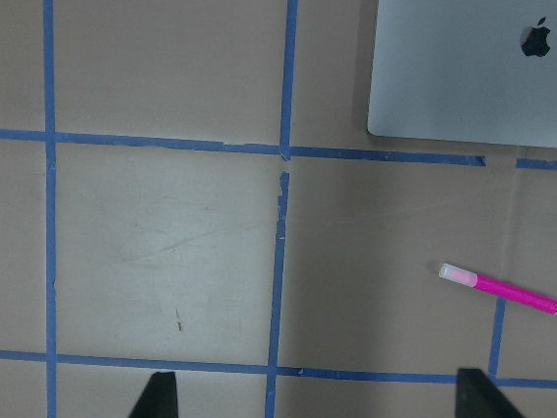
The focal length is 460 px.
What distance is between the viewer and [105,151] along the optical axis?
469 millimetres

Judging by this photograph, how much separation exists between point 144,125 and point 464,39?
0.33 meters

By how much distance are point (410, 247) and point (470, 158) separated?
0.11 metres

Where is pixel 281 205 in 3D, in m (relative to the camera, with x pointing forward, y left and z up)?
(0.475, -0.004, 0.004)

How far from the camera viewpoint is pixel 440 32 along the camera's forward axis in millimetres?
444

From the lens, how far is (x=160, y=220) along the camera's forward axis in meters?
0.48

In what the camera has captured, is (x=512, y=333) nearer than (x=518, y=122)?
No

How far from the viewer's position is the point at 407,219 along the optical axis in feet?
1.56

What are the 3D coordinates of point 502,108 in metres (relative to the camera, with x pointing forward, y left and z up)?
(0.453, -0.221, 0.099)

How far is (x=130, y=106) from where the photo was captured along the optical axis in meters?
0.46

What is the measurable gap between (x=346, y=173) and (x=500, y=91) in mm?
169

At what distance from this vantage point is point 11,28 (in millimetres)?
454

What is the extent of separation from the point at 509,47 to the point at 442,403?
0.38 metres

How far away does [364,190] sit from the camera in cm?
47.3

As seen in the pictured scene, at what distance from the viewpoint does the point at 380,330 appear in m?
0.49

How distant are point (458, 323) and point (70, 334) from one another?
1.377 ft

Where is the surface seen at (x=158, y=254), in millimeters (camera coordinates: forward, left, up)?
(482, 126, -48)

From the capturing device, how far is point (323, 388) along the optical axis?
19.66 inches

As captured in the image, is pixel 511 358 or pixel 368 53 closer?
pixel 368 53

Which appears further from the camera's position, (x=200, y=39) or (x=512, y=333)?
(x=512, y=333)

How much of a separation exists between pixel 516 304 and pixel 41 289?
0.51 m
